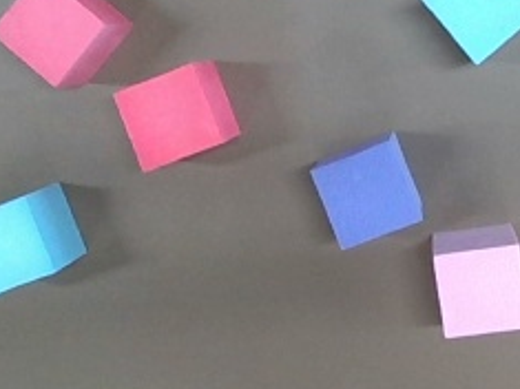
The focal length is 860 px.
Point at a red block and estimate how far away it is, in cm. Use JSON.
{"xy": [175, 113], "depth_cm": 59.2}
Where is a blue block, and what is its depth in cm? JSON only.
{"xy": [481, 3], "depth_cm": 56.9}
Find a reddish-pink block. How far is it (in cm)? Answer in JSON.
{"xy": [63, 29], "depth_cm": 59.1}
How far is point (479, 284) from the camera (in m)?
0.592
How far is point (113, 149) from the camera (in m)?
0.659
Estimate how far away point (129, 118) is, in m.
0.595
